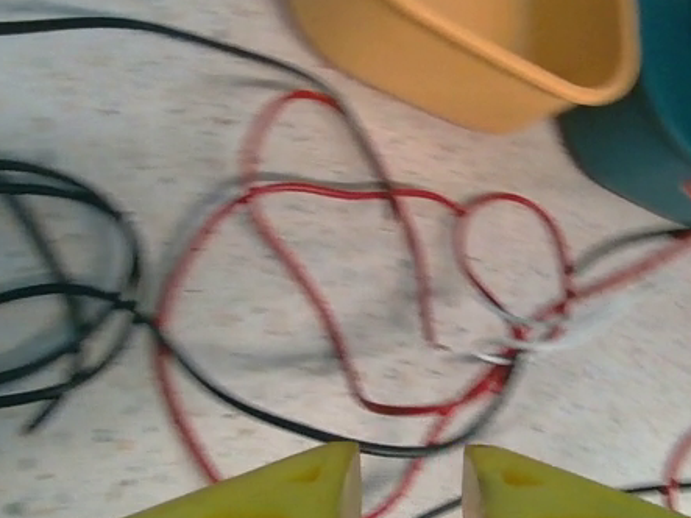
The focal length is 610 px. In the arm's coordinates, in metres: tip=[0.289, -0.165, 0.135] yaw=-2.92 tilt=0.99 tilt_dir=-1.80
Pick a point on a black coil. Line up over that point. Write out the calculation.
Black coil: at (13, 270)
Spot straight below the gripper: (191, 482)
Error right in the picture ≈ -0.061 m
Error up in the picture ≈ 0.058 m
Picture right, in the arm's axes = (cos(yaw), sin(yaw)) = (cos(-2.92), sin(-2.92)) = (-0.976, -0.220)
Picture up, in the arm's axes = (-sin(yaw), cos(yaw)) = (0.220, -0.976)
Move = error right * picture right + error up * picture up = -0.061 * (-0.976, -0.220) + 0.058 * (0.220, -0.976) = (0.072, -0.043) m
New position = tip + move = (0.289, -0.165) + (0.072, -0.043) = (0.361, -0.208) m
Length of the move = sqrt(0.072^2 + (-0.043)^2) = 0.084 m
Already lined up (within 0.02 m)? 0.084 >= 0.02, so no
